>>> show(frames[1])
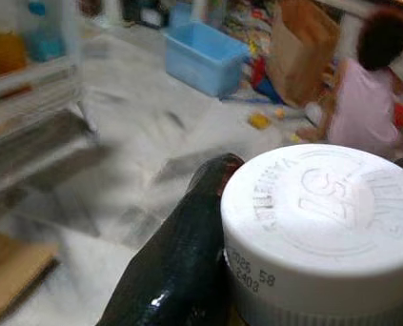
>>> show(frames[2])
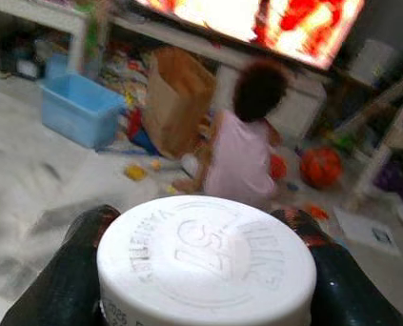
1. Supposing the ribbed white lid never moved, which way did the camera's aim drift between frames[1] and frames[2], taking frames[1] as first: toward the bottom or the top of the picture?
the top
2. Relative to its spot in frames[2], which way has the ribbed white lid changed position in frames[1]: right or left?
right
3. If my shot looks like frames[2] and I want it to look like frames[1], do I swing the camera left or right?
left
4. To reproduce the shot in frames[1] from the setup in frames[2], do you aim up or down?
down
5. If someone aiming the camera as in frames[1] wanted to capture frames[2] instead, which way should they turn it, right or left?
right
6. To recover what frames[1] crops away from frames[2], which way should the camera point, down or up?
up
